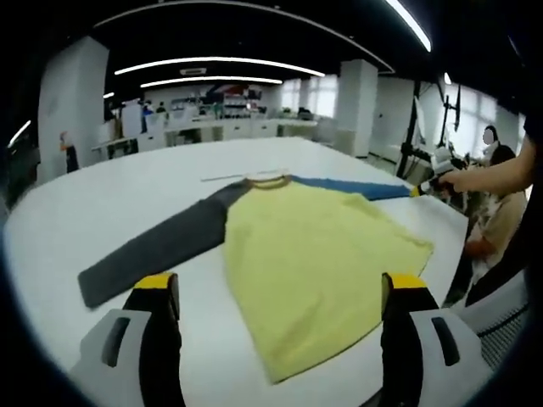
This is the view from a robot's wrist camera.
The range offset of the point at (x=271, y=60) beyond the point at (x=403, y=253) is 155.4 inches.
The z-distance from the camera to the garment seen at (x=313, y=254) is 10.2 inches.
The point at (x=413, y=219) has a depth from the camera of 14.2 inches.
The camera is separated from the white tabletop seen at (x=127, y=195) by 14.6 inches.
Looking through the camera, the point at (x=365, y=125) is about 156.7 inches away.
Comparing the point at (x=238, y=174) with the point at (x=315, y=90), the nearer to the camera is the point at (x=238, y=174).
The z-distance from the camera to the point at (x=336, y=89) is 181.1 inches.
